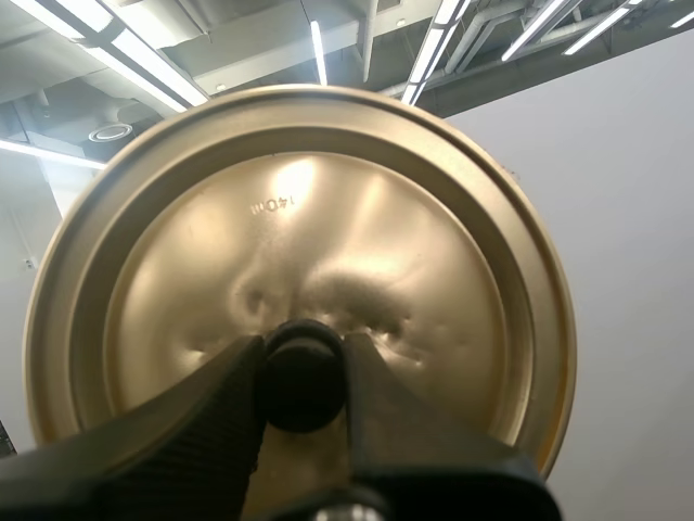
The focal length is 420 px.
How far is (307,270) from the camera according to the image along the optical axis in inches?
5.71

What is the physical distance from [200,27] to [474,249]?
2662 mm

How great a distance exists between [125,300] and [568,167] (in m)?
0.518

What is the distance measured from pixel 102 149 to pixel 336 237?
374.5cm

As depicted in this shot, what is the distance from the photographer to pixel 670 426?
0.549 m

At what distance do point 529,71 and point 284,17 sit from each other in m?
2.895

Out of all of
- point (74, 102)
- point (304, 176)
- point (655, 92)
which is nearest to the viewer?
point (304, 176)

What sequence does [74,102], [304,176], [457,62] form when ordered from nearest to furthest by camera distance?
[304,176], [74,102], [457,62]

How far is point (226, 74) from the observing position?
132.65 inches

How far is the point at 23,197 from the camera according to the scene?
3143mm

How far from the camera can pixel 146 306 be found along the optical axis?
0.144 metres

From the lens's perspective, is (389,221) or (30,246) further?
(30,246)

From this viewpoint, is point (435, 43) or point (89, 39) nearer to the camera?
point (89, 39)

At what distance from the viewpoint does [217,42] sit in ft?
9.051

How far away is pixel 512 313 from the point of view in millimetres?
149

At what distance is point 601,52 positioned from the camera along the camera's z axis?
4.387 m

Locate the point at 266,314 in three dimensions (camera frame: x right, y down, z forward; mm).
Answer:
(-30, 19, 144)

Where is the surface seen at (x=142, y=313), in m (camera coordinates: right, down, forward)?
(-0.073, 0.019, 0.144)

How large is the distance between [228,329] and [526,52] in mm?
5141

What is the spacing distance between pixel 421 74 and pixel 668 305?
11.371 feet

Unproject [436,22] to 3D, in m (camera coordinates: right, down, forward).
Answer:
(0.558, -1.616, 2.856)

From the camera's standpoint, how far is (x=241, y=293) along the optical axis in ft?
0.474

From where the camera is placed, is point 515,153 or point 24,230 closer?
point 515,153
